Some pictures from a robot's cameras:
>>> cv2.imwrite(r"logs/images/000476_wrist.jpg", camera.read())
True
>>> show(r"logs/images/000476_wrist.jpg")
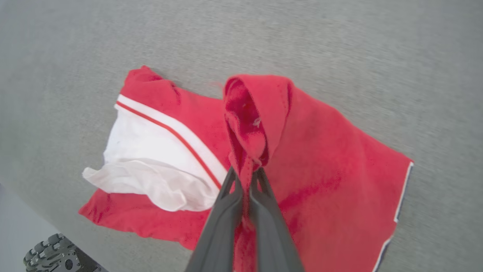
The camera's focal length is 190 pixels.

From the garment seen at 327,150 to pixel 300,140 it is 2.5 cm.
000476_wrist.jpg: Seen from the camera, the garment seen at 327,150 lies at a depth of 15.5 cm.
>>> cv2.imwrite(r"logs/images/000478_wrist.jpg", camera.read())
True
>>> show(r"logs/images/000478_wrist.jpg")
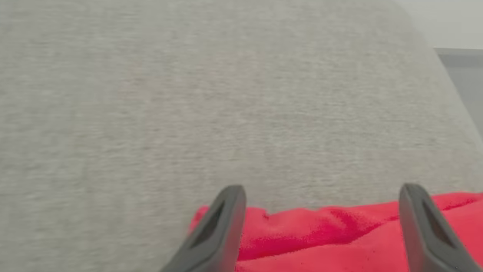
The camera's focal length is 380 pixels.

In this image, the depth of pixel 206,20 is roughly 29.9 cm.
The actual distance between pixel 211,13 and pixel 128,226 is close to 18.1 cm.
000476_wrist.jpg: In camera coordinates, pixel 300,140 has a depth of 15.1 cm.
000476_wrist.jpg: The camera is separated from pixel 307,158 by 15.4 cm.
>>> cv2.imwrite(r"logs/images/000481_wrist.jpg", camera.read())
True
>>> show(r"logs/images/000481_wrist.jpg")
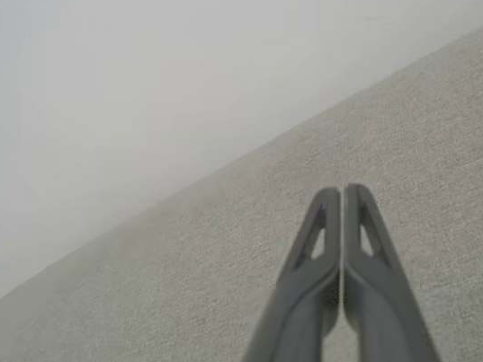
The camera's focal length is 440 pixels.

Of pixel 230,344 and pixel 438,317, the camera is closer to pixel 438,317.
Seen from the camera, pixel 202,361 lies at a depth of 30.1 cm.
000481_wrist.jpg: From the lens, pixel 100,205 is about 72.9 cm away.
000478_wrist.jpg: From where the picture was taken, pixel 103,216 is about 19.4 cm away.
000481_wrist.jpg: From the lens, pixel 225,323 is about 31.1 cm away.
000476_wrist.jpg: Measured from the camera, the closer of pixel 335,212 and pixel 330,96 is pixel 335,212.
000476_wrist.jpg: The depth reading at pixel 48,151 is 25.7 cm.
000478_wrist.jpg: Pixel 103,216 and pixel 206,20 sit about 16.8 cm from each other.
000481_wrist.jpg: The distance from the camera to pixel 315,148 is 39.8 cm.
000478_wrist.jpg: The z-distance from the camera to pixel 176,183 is 20.8 cm.
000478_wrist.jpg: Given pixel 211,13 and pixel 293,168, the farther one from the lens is pixel 211,13.
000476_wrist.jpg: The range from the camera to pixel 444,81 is 17.3 cm.
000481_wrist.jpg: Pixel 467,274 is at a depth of 21.1 cm.
